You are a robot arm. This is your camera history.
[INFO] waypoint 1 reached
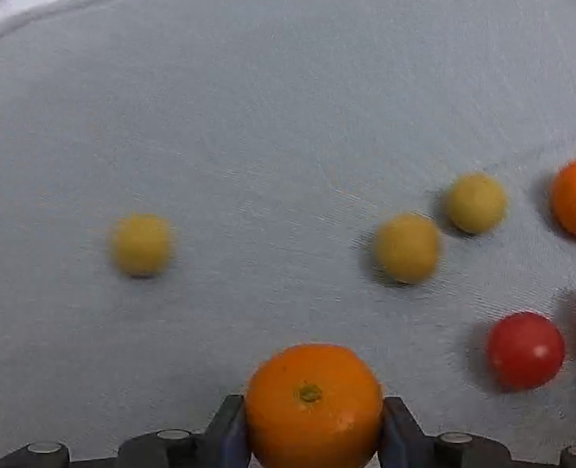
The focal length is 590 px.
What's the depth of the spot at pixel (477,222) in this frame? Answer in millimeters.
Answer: It's 242mm away.
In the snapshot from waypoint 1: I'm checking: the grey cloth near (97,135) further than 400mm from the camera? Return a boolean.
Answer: false
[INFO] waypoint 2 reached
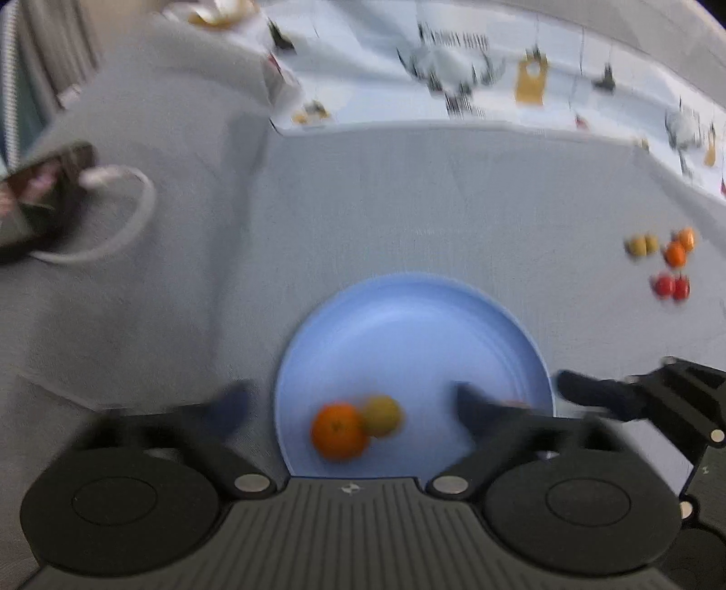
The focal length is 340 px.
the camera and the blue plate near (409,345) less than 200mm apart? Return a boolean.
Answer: false
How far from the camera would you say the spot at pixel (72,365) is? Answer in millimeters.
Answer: 118mm from the camera.
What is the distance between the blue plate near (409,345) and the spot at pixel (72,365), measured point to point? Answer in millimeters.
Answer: ~223mm
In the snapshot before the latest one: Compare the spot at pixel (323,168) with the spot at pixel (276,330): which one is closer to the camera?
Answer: The spot at pixel (276,330) is the nearer one.
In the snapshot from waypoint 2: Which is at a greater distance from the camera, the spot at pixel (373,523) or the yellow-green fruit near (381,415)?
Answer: That's the yellow-green fruit near (381,415).
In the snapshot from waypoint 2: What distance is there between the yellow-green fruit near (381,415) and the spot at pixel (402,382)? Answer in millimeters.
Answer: ~51mm
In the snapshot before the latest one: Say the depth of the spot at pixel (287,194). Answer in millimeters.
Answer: 261mm.
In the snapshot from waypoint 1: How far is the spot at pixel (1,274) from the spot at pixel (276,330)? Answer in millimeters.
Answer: About 127mm.
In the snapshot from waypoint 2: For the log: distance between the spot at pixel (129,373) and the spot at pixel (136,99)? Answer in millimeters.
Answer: The distance is about 211mm.
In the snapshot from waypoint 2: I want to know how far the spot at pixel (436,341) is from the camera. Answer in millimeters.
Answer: 256mm.
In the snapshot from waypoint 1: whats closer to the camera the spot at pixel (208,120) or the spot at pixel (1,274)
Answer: That would be the spot at pixel (1,274).
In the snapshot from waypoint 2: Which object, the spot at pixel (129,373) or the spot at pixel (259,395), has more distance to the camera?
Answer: The spot at pixel (259,395), I'd say.
